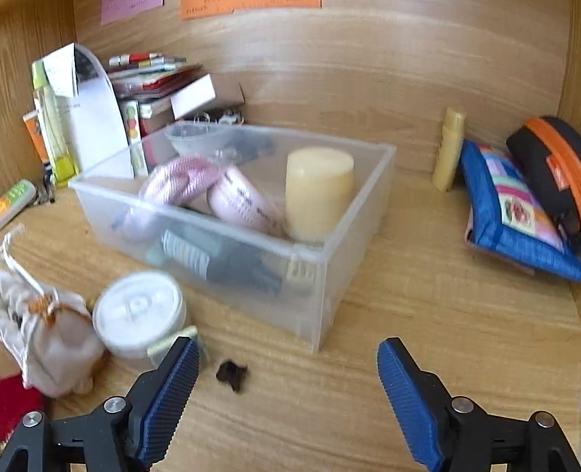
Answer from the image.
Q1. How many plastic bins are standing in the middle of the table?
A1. One bin

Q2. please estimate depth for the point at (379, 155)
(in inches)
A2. Approx. 10.0 inches.

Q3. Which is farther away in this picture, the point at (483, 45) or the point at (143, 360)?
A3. The point at (483, 45).

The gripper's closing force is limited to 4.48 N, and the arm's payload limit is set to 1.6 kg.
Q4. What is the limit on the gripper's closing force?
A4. The gripper's closing force is limited to 4.48 N.

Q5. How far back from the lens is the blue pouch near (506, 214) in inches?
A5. Approx. 8.1 inches.

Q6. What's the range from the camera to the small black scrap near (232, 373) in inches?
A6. Approx. 6.4 inches.

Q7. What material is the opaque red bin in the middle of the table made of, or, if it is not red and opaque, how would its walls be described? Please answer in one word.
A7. Transparent

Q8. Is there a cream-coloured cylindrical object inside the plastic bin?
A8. Yes, a cream-coloured cylindrical object is inside the bin.

